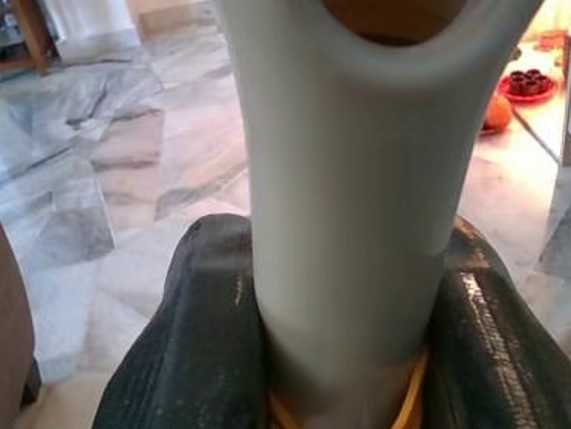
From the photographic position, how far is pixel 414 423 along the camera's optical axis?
69mm

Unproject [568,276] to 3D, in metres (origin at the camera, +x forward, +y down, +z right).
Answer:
(1.142, 0.113, 0.519)

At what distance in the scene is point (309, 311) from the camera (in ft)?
0.218

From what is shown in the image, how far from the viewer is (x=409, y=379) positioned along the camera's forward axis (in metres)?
0.070

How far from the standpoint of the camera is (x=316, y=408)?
0.073 m

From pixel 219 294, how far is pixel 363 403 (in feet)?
0.069

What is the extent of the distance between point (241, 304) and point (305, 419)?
1.7 centimetres

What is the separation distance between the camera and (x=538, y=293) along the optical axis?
1.124m

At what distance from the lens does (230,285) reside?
7.1 centimetres

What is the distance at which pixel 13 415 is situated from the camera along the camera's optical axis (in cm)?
95.8

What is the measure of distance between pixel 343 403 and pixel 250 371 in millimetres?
17

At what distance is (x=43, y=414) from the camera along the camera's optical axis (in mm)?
1104

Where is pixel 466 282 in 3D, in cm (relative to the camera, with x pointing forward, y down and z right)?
(7.3, 0.8, 2.1)

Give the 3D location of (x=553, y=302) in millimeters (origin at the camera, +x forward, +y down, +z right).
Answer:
(1098, 154, 472)

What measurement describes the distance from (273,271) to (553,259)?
1.233 meters

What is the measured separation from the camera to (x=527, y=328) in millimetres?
69

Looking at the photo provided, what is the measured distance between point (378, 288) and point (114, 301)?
1310mm
